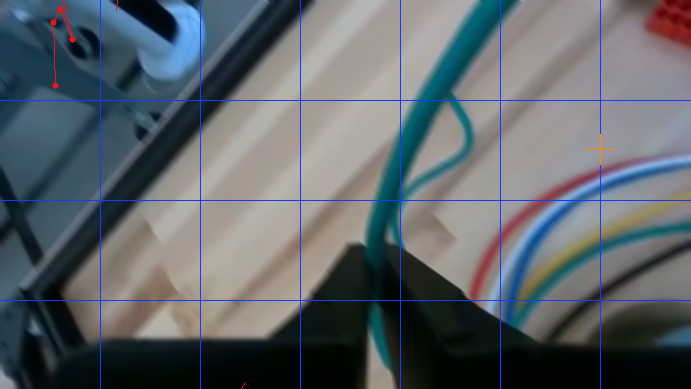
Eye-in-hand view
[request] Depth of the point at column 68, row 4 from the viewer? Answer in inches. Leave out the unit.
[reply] 44.3
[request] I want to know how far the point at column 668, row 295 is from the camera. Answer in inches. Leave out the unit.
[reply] 9.2
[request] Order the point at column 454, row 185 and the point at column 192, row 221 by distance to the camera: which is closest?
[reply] point at column 454, row 185
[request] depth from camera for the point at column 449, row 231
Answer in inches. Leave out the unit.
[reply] 11.0
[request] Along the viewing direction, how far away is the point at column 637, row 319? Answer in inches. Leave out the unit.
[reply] 9.3
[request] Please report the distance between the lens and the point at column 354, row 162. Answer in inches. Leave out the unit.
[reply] 12.2
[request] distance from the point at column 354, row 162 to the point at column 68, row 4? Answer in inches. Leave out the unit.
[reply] 49.9
